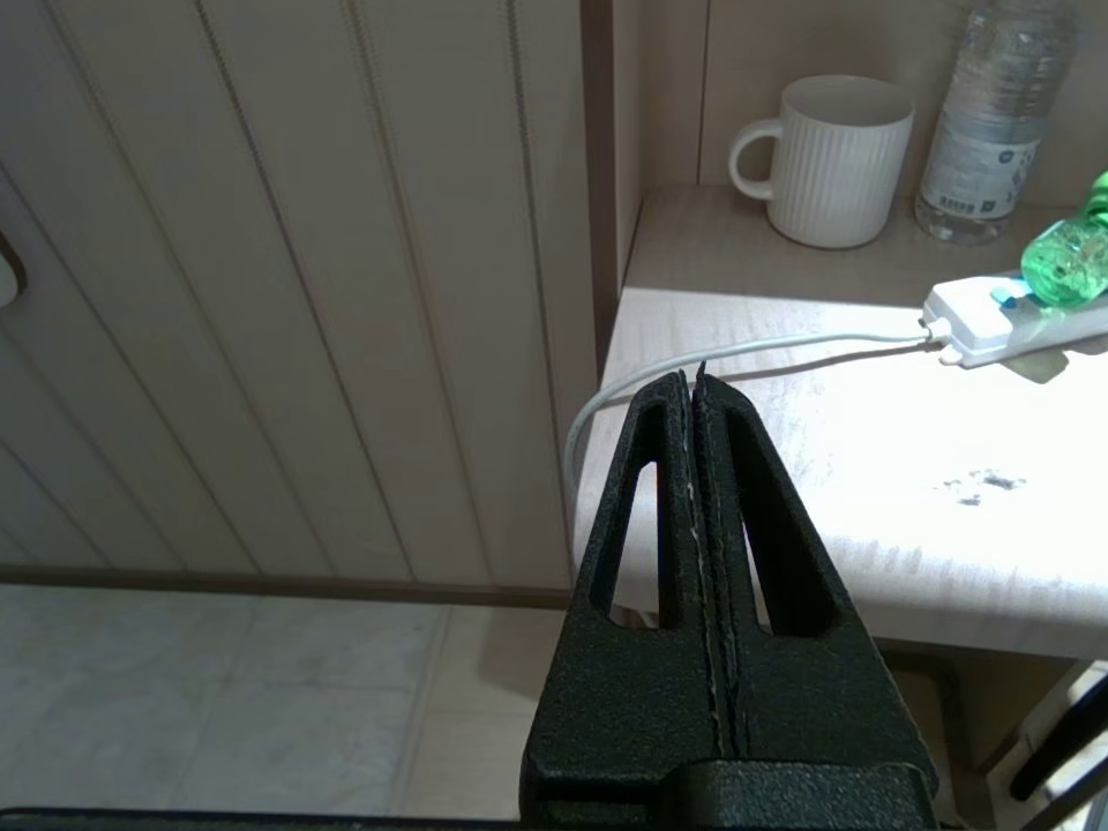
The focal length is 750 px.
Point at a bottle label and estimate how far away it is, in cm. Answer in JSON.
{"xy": [978, 169], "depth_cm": 48.5}
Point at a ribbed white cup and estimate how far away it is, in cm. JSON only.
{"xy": [839, 130], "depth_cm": 46.2}
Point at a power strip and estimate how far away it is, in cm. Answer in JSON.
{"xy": [994, 324], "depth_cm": 42.3}
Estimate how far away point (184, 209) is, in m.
0.652
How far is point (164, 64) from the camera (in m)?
0.570
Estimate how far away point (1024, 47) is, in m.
0.437
